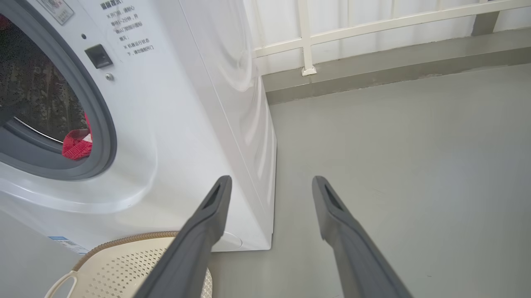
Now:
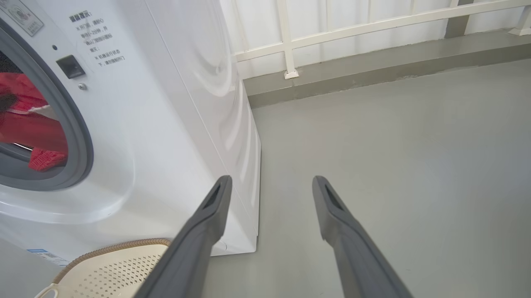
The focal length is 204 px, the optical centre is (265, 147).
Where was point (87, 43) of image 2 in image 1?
[117, 31]
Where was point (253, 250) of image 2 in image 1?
[268, 247]
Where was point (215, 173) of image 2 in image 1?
[235, 168]
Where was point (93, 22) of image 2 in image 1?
[124, 10]
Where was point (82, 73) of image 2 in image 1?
[109, 63]
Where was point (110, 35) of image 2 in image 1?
[140, 23]
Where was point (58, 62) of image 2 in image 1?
[86, 51]
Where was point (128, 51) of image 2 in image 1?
[157, 41]
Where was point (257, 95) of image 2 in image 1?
[274, 91]
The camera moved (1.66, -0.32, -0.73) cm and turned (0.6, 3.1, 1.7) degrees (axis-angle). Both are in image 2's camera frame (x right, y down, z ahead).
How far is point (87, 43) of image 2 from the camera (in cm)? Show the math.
In image 1: (117, 31)
Lens distortion: too large to triangulate
Estimated depth: about 18.0 cm
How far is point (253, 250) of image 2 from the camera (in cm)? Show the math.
In image 1: (268, 247)
Lens distortion: small
With the camera's turn undone = (268, 247) rotated by (-0.6, -3.1, -1.7) degrees = (260, 250)
Parallax in x = 260 - 253 = 7 px, too small to triangulate
Estimated depth: about 45.0 cm
